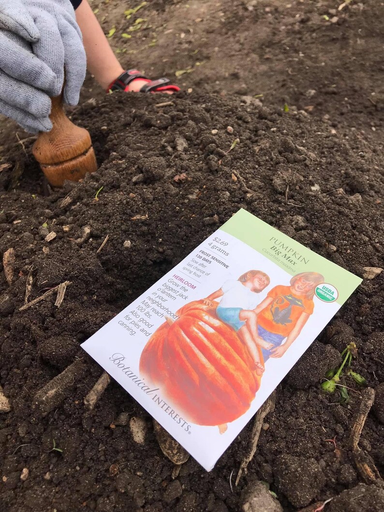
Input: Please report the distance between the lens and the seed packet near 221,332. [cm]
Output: 23.1
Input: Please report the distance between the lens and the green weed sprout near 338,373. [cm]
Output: 23.0
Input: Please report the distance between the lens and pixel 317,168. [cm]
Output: 31.3
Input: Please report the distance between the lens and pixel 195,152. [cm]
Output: 31.5
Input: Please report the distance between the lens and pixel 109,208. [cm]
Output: 28.3
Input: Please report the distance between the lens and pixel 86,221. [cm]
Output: 27.8
